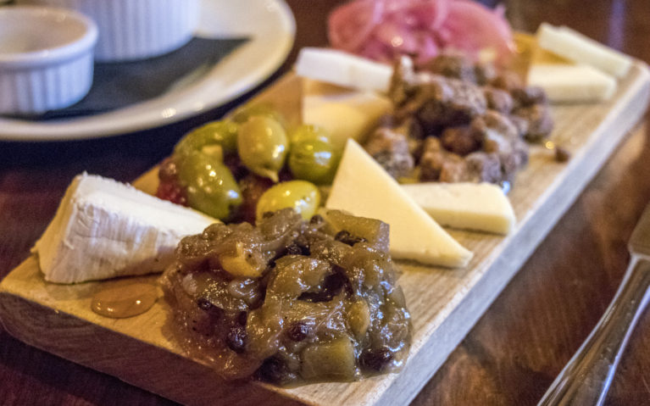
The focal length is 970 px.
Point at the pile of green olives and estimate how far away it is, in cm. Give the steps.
Pixel: (257, 157)
Endpoints: (175, 165), (338, 160)
Span in pixels = √((338 - 175)² + (165 - 160)²) = 163 px
Actual span ≈ 6.6 cm
Depth = focal length · actual span / span in pixels = 970 · 6.6 / 163 = 39.3 cm
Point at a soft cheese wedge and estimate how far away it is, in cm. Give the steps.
Pixel: (112, 231)
Endpoints: (34, 247), (215, 219)
Span in pixels = √((215 - 34)² + (247 - 219)²) = 183 px
Actual span ≈ 6.7 cm
Depth = focal length · actual span / span in pixels = 970 · 6.7 / 183 = 35.5 cm
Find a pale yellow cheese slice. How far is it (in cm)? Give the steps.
Pixel: (391, 210)
Endpoints: (339, 166), (461, 266)
Span in pixels = √((461 - 339)² + (266 - 166)²) = 158 px
Actual span ≈ 6.2 cm
Depth = focal length · actual span / span in pixels = 970 · 6.2 / 158 = 38.1 cm
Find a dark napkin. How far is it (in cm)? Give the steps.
Pixel: (144, 78)
Endpoints: (24, 119), (246, 39)
Span in pixels = √((246 - 24)² + (119 - 39)²) = 236 px
Actual span ≈ 12.6 cm
Depth = focal length · actual span / span in pixels = 970 · 12.6 / 236 = 51.8 cm
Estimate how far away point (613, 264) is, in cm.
40.7
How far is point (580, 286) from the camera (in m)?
0.40
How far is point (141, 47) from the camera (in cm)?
53.4
